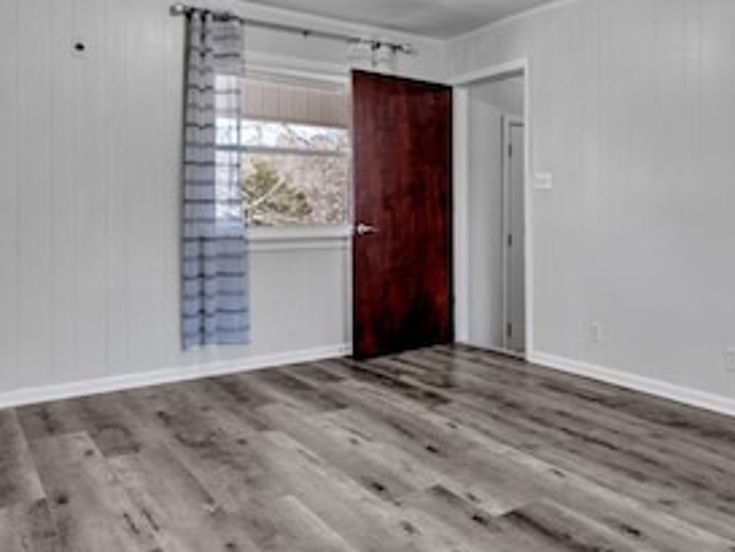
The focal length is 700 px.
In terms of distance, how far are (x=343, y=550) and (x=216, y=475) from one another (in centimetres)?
99

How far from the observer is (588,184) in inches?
176

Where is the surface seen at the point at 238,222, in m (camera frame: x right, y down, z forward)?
(-0.78, -0.39, 5.09)

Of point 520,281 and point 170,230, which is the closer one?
point 170,230

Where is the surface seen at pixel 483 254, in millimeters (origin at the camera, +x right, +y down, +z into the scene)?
(1034, -189, 6005)

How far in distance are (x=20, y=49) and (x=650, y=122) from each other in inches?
147

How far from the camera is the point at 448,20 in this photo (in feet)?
17.3

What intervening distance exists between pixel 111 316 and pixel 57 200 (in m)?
0.77

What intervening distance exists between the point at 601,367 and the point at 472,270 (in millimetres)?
1769

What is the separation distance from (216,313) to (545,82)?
273 cm

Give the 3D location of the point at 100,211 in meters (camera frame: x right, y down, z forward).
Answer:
(-1.55, -0.43, 4.94)

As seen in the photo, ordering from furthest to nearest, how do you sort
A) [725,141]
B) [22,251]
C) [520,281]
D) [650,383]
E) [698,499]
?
[520,281], [22,251], [650,383], [725,141], [698,499]

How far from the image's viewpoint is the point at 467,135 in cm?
588

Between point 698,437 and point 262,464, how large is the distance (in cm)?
203

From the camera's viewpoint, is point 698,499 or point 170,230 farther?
point 170,230

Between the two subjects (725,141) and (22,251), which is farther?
(22,251)

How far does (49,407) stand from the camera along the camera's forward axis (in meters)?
4.72

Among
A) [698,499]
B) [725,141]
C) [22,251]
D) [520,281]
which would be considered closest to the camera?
[698,499]

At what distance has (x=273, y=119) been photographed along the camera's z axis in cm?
540

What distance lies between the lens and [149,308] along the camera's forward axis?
201 inches

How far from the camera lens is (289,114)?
5.46 metres

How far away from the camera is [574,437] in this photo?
3403 mm

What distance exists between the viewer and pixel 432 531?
258 cm
